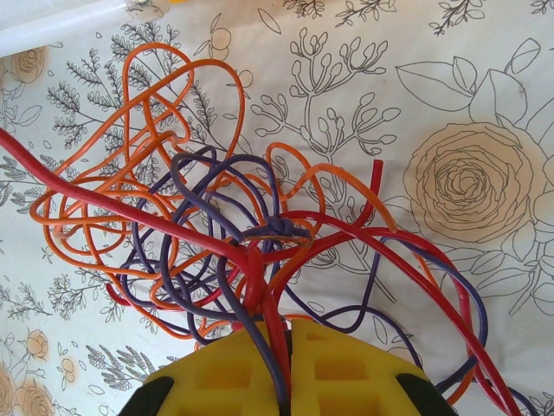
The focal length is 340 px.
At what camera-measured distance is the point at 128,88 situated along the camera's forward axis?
0.511 ft

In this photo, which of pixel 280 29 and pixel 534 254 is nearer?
pixel 534 254

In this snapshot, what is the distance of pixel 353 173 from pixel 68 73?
0.153m

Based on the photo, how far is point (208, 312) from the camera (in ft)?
0.332

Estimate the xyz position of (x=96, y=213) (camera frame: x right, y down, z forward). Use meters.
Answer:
(-0.092, 0.003, 0.169)

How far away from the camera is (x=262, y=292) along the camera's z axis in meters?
0.067

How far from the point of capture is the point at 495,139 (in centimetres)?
10.4

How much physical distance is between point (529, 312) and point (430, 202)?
44 millimetres

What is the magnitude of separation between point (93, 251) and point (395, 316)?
0.449ft

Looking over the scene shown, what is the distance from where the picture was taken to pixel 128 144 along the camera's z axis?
0.507ft

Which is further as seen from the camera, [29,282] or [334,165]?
[29,282]

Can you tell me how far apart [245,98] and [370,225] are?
6.9 cm

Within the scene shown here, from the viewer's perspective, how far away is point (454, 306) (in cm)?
11.1

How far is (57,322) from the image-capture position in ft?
0.610

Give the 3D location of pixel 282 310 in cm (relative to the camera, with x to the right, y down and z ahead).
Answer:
(0.1, 4.1, 13.4)

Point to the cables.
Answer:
[256,259]

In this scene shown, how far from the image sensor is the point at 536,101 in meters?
0.099

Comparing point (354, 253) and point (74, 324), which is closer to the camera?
point (354, 253)
